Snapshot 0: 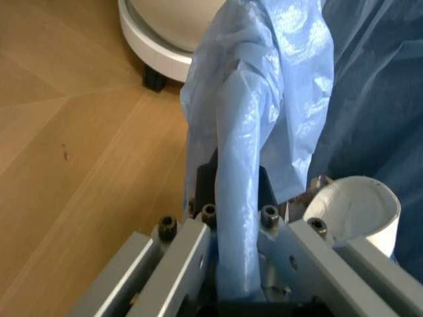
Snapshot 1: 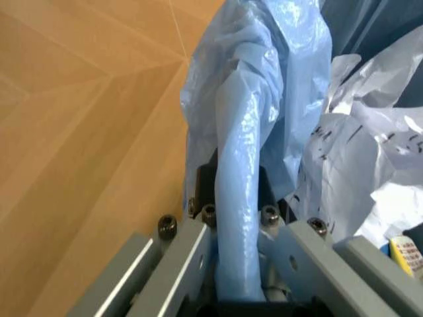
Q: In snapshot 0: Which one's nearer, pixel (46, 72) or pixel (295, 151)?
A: Pixel (295, 151)
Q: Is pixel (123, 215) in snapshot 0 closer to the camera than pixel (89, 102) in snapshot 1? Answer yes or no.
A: Yes
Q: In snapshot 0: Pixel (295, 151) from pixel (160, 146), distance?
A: 40.0 cm
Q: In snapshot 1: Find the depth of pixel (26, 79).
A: 54.2 cm
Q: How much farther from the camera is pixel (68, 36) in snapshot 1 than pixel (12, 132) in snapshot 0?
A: 15.4 cm
